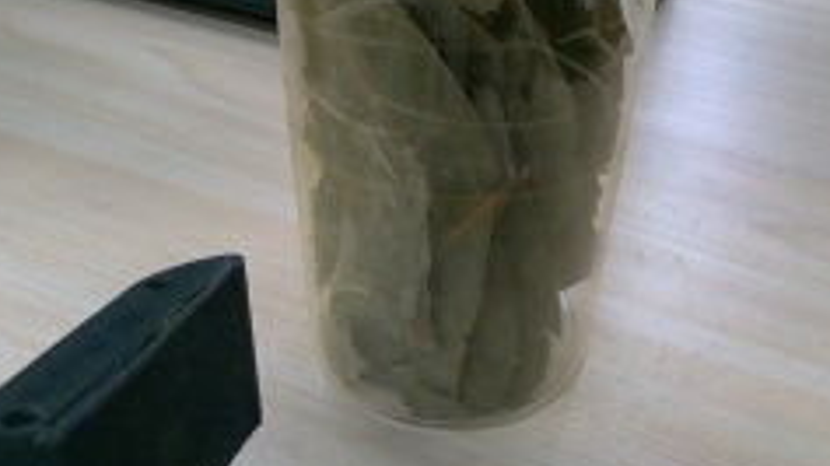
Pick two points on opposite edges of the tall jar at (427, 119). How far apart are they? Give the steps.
True size ~ 6.0 cm
Endpoints: (288, 119), (628, 119)
Apparent size = 628 - 288 = 340 px
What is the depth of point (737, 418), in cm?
16.9
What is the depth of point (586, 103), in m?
0.128
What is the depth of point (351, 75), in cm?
12.0
